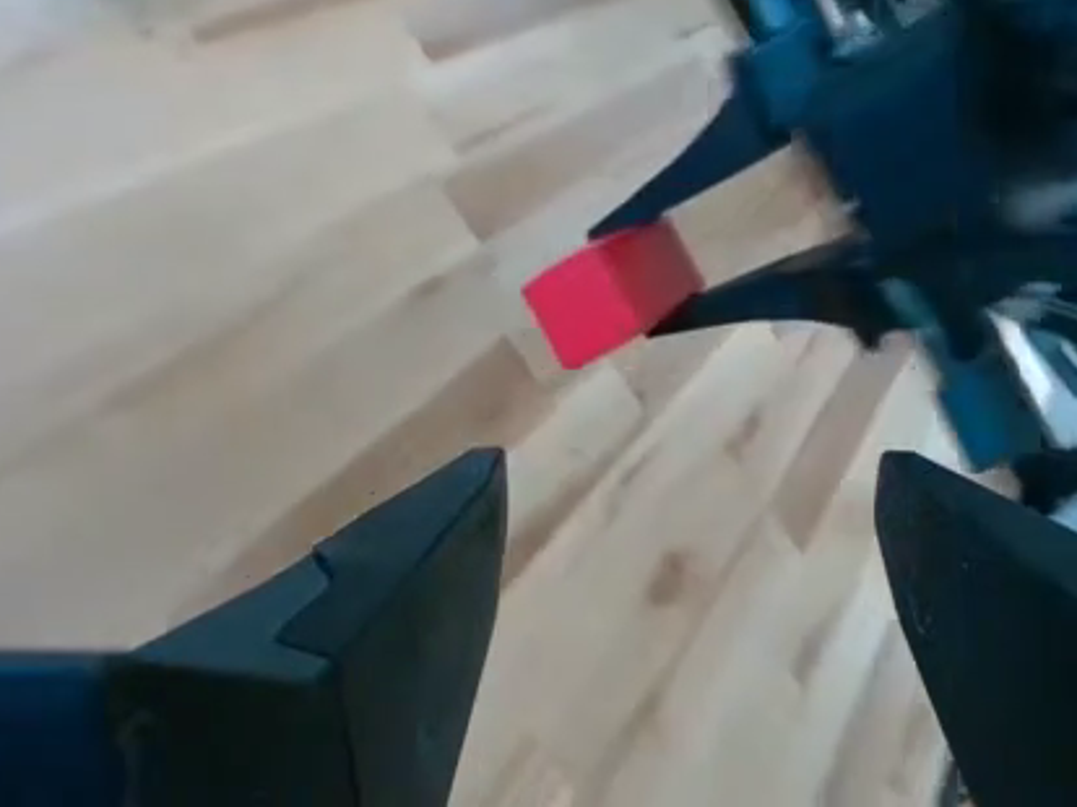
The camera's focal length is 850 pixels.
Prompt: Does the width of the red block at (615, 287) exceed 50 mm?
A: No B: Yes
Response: A

